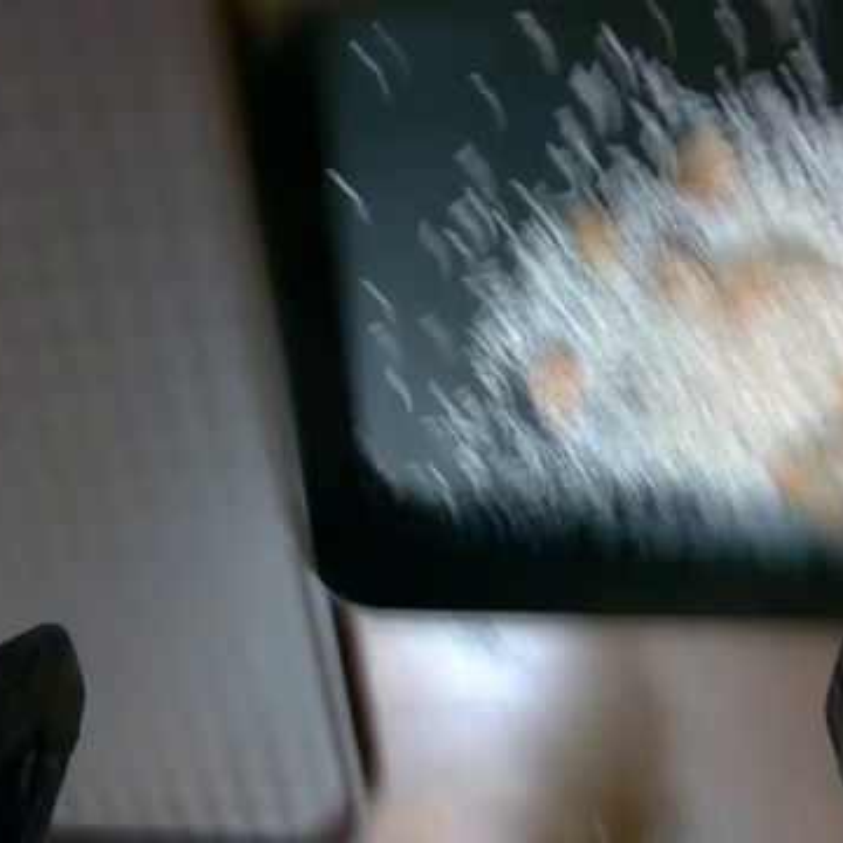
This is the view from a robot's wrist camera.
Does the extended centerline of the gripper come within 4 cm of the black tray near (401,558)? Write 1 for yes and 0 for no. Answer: 0
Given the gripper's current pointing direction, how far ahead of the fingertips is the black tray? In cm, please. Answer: 15
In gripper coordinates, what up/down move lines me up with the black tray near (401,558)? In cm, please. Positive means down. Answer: 9
